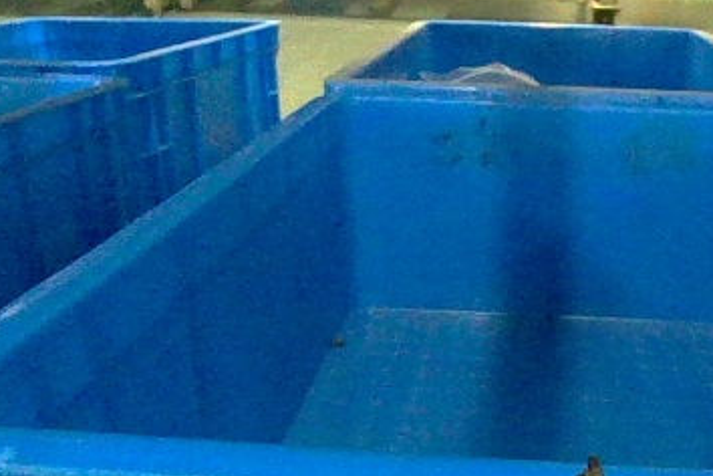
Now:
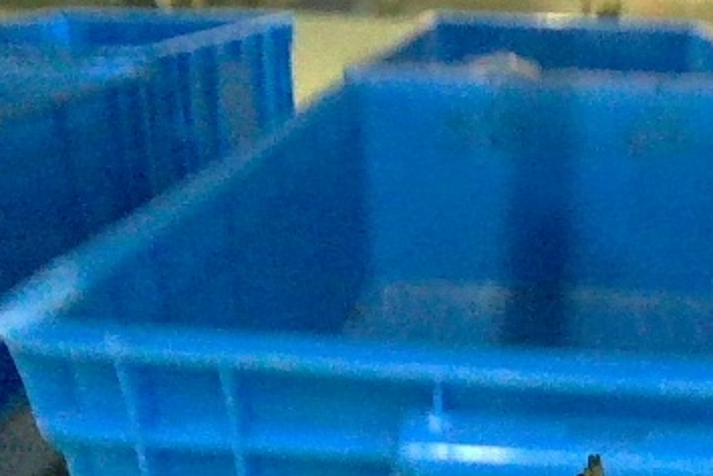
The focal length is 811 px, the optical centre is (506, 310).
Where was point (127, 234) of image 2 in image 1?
[54, 293]
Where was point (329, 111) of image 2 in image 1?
[305, 132]
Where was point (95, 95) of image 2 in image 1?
[56, 110]
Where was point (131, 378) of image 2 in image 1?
out of view
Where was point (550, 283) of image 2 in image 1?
[546, 309]
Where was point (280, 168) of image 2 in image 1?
[248, 198]
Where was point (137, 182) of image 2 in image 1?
[105, 203]
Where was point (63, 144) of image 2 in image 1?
[18, 166]
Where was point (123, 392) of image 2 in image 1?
out of view
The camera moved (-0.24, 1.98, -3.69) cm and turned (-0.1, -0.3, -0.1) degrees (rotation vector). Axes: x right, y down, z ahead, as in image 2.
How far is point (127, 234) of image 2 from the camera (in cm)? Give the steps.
Same point in image 1: (54, 293)
Lens distortion: small
With the camera's turn undone = (54, 293) rotated by (0.1, 0.3, 0.1) degrees = (60, 291)
Disparity in x = 60 - 127 = -67 px
Pixels from centre = 60 - 506 = -446 px
Depth = (focal length · move right - pixels from centre · move ahead) / disparity = (811 · (-0.24) - (-446) · (-3.69)) / (-67) = (-194.64 - 1645.74) / (-67) = -1840.38 / (-67) = 27.5 cm
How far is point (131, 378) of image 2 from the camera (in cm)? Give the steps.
Same point in image 1: out of view, so can't triangulate
Depth by eye ≈ 19.7 cm
